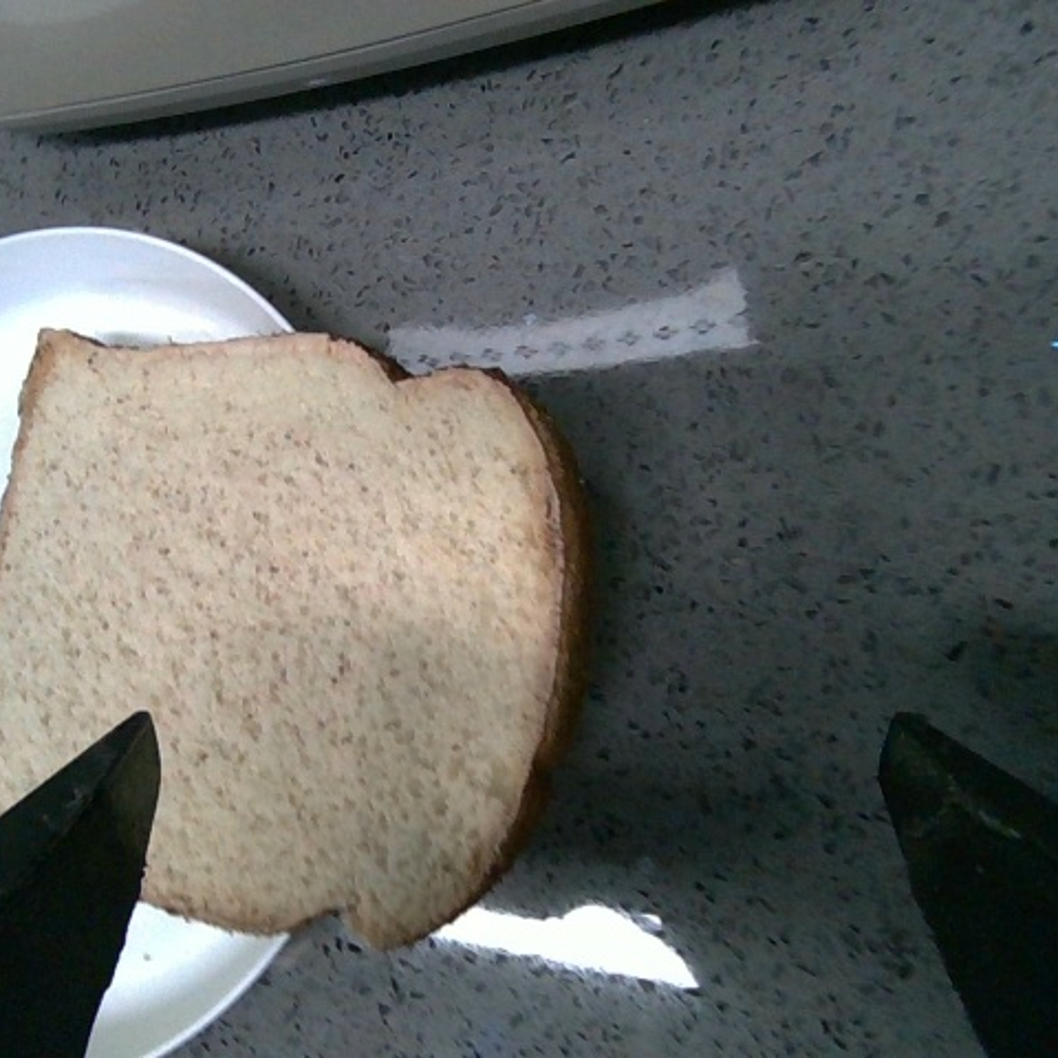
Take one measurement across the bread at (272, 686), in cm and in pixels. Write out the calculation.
Real size ≈ 9.9 cm
Edges: (224, 926), (342, 340)
Apparent size = √((342 - 224)² + (926 - 340)²) = 598 px
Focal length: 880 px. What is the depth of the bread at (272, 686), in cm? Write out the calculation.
Distance = focal length · real size / apparent size = 880 · 9.9 / 598 = 14.6 cm
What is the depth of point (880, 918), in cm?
14.2
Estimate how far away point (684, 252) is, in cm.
17.1
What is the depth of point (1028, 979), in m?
0.080
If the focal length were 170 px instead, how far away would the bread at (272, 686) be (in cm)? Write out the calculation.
Distance = focal length · real size / apparent size = 170 · 9.9 / 598 = 2.8 cm
